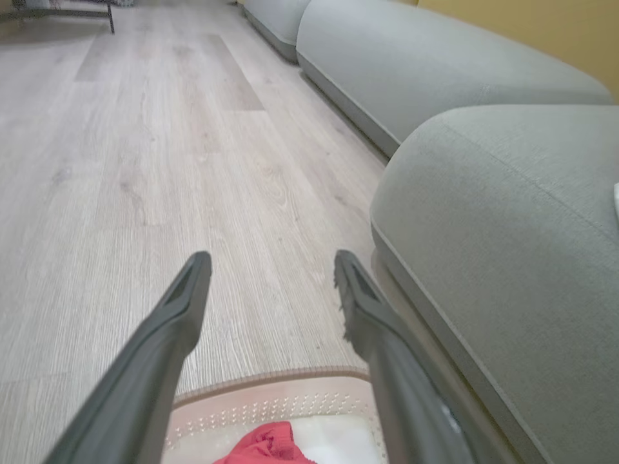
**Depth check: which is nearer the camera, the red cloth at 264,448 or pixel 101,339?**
the red cloth at 264,448

